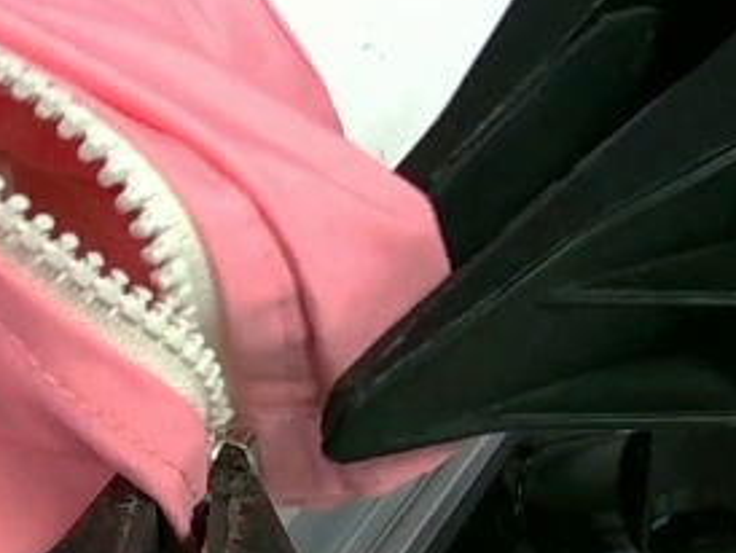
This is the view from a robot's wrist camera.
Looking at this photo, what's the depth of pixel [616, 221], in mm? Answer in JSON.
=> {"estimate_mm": 146}
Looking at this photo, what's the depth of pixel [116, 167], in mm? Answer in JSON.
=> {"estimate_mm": 138}
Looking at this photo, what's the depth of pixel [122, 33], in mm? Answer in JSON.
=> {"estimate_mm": 162}
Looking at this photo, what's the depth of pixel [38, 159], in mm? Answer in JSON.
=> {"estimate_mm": 148}
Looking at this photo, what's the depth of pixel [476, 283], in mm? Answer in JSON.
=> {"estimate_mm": 144}
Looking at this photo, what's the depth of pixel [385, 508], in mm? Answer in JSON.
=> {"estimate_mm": 443}
